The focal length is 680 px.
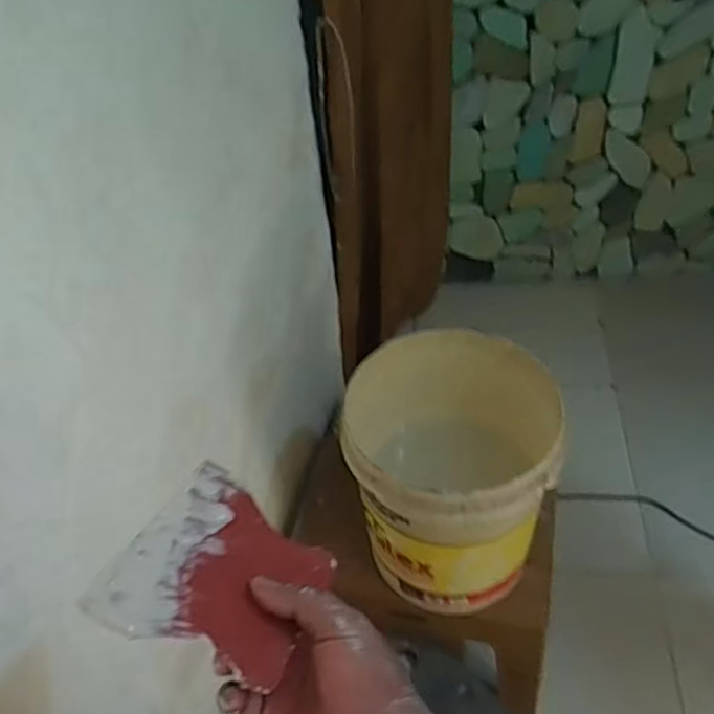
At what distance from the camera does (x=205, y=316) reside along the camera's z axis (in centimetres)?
86.1

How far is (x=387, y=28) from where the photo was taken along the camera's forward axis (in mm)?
1384

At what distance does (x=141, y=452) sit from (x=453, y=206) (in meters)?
1.570

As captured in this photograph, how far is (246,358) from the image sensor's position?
1006 mm

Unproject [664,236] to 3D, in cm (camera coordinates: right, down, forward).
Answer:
(93.1, -36.6, 205.7)

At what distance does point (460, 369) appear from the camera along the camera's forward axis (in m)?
1.095

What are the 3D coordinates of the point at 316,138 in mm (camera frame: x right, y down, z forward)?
(-67, -360, 1121)

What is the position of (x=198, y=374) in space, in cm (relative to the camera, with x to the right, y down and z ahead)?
(-20.3, 2.2, 86.9)

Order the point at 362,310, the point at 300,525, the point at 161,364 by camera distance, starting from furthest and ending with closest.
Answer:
1. the point at 362,310
2. the point at 300,525
3. the point at 161,364

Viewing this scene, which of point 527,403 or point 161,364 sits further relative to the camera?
point 527,403

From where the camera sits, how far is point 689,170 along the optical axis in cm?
186.5

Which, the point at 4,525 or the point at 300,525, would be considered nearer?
the point at 4,525

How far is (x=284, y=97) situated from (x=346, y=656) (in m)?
0.799

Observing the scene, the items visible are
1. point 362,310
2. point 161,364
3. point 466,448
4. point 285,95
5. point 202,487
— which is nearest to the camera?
point 202,487

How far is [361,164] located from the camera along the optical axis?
1.188 m

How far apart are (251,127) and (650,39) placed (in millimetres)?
1239

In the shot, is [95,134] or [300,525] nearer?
[95,134]

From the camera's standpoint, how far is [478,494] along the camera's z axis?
86.1 cm

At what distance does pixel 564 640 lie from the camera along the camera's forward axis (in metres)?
1.676

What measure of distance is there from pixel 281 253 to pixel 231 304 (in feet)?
0.601

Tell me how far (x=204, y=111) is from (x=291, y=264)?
0.383m

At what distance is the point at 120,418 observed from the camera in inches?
27.33

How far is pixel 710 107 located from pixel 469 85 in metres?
0.604
